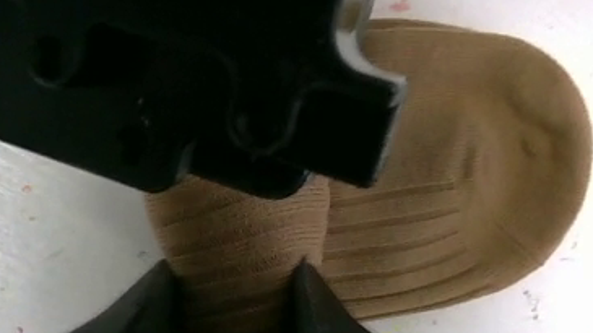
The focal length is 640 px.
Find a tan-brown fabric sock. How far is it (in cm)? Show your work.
Pixel: (478, 194)
Edge pixels: (443, 305), (479, 33)
Span in pixels = sqrt((479 - 443)^2 + (305 - 33)^2) = 274 px
Real span: about 7.5 cm
Distance from the camera = focal length * real span / span in pixels = 640 * 7.5 / 274 = 17.5 cm
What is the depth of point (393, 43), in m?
0.168
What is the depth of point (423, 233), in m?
0.176
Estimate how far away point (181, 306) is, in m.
0.128
